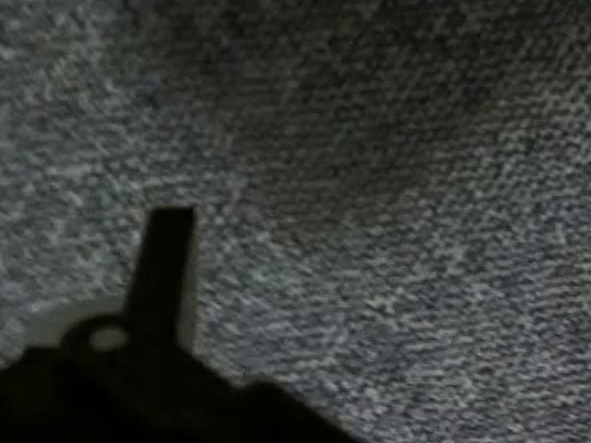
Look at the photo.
Input: Tell me: the point at <560, 438> or the point at <164, 252>, which is nearer the camera? Reply in plain English.
Output: Looking at the point at <560, 438> and the point at <164, 252>, what sits nearer the lens is the point at <164, 252>.
Input: How far off is the point at <111, 394> from whoever took this picture? Give it in cm. A rough figure will do. Reply in plain English.
Output: The camera is separated from the point at <111, 394> by 11 cm.
Input: The point at <22, 383> is how far from the camera? Give it in cm. A rough figure will do. Reply in plain English.
Output: The camera sees the point at <22, 383> at a depth of 11 cm.
Input: I want to know how far the point at <175, 368> is from the camera. Give it in cm. A rough figure will do. Reply in plain English.
Output: The camera depth at the point at <175, 368> is 11 cm.
Input: From where this photo was taken, how far away is the point at <155, 307>? Give it in cm. A rough figure will do. Reply in plain English.
Output: In camera coordinates, the point at <155, 307> has a depth of 13 cm.
Input: Measure how far the point at <158, 284> and the point at <175, 368> are from each other. Give it in cm. A rough figure will do. Reply in plain English.
Output: From the point at <158, 284> to the point at <175, 368> it is 2 cm.
Input: Distance from the point at <164, 252> to the point at <22, 383>? Give it in cm. A rough figure will do. Reply in plain English.
Output: The segment joining the point at <22, 383> and the point at <164, 252> has a length of 3 cm.
